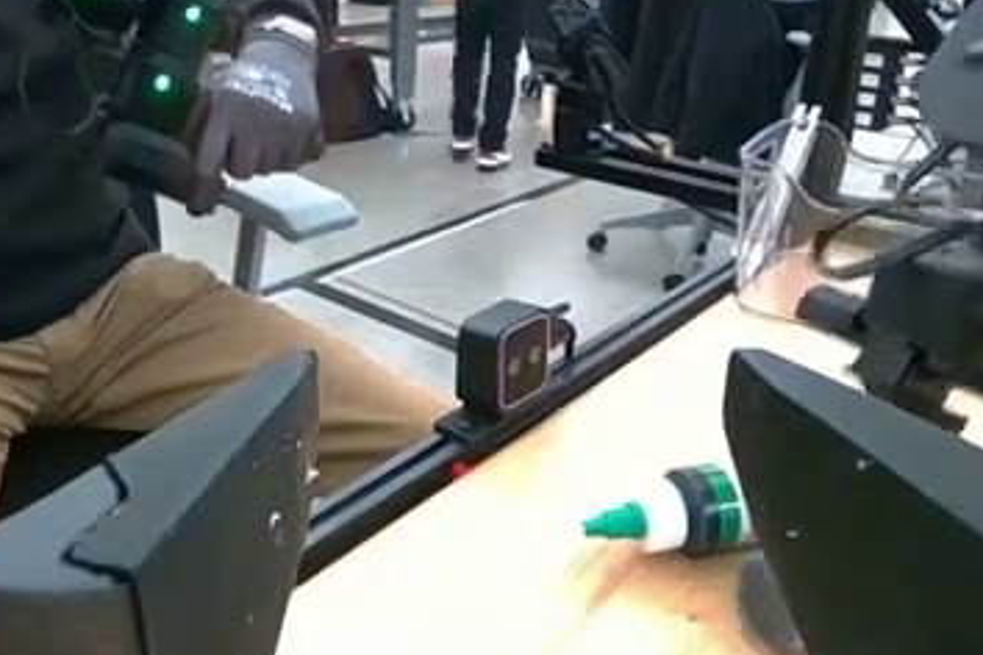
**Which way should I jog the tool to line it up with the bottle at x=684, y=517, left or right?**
Right

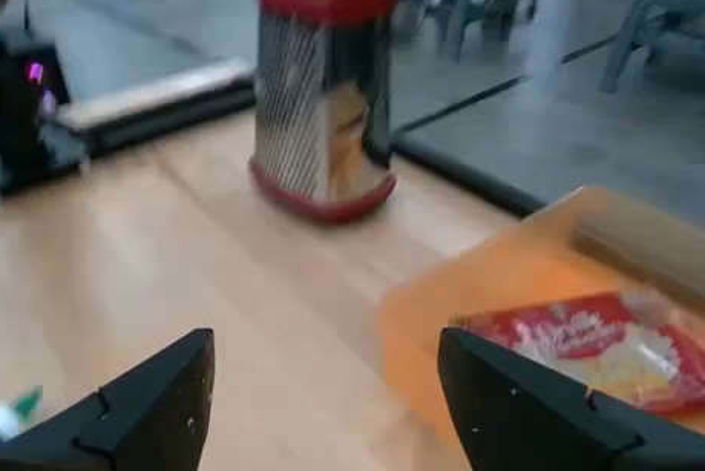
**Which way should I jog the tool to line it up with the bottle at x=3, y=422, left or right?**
Left

